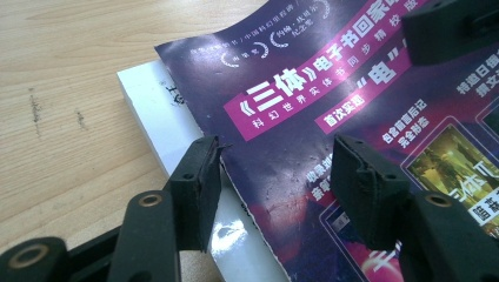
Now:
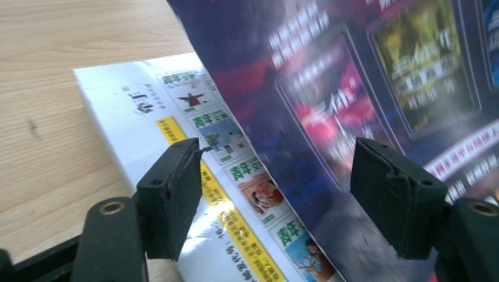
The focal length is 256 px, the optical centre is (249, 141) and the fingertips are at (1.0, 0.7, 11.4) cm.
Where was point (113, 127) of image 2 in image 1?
[151, 119]
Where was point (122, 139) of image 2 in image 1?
[160, 131]
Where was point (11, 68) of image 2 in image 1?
[61, 65]
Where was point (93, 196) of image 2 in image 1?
[134, 183]
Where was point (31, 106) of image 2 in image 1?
[78, 98]
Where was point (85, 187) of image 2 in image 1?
[126, 174]
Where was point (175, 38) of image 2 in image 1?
[209, 26]
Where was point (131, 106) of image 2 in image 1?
[167, 98]
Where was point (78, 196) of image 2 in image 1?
[120, 183]
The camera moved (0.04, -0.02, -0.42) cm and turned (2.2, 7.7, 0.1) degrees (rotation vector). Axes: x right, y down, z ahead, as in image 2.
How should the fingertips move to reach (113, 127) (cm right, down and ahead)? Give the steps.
Match in image 1: (151, 119)
Lens distortion: small
Without the rotation = (151, 119) rotated by (-2.2, -7.7, -0.1) degrees = (109, 128)
Disparity in x = 109 − 113 = -4 px, too small to triangulate
Depth by eye ≈ 12.3 cm
Right of the camera = (x − centre x) × depth ÷ focal length = (113 − 249) × 12.3 ÷ 256 = -6.5 cm
Down from the camera = (y − centre y) × depth ÷ focal length = (127 − 141) × 12.3 ÷ 256 = -0.7 cm
From the fingertips = (right, down, depth) − fingertips = (-6.5, -0.7, 12.3) − (1.0, 0.7, 11.4) = (-7.5, -1.4, 0.9) cm
Is that point where the fingertips would close? no
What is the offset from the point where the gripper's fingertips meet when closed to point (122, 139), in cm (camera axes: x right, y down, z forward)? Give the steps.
Match in image 1: (160, 131)
Lens distortion: small
Without the rotation = (160, 131) rotated by (-2.2, -7.7, -0.1) degrees = (119, 141)
Disparity in x = 119 − 122 = -3 px, too small to triangulate
Depth by eye ≈ 12.1 cm
Right of the camera = (x − centre x) × depth ÷ focal length = (122 − 249) × 12.1 ÷ 256 = -6.0 cm
Down from the camera = (y − centre y) × depth ÷ focal length = (139 − 141) × 12.1 ÷ 256 = -0.1 cm
From the fingertips = (right, down, depth) − fingertips = (-6.0, -0.1, 12.1) − (1.0, 0.7, 11.4) = (-7.0, -0.8, 0.7) cm
Is that point where the fingertips would close? no
